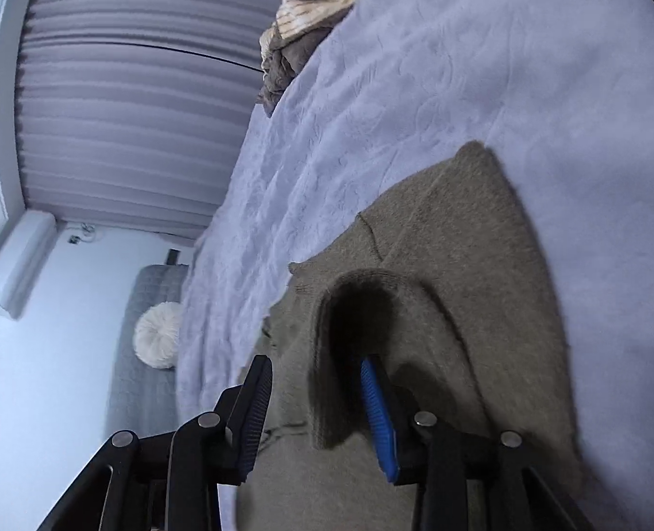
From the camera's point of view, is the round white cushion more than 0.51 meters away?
Yep.

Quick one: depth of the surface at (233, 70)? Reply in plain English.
1.30 meters, roughly.

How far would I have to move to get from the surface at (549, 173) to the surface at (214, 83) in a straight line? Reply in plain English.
Around 1.73 meters.

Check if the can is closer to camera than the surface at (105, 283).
I don't see any can in this image.

